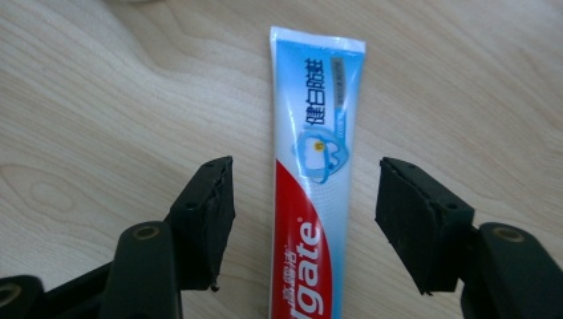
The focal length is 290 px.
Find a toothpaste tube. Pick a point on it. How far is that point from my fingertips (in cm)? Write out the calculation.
Where the fingertips would meet: pixel (303, 176), depth ≈ 11.2 cm
Toothpaste tube: pixel (318, 61), depth ≈ 16.7 cm
Ahead = object depth − fingertip depth = 16.7 − 11.2 = 5.5 cm
Right of the fingertips ≈ 1.3 cm
Down from the fingertips ≈ -6.3 cm
Total distance = √(ahead² + right² + down²) = √(5.5² + 1.3² + (-6.3)²) = 8.5 cm
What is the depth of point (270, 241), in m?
0.172
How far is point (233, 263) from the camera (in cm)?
16.9
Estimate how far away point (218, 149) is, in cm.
17.1
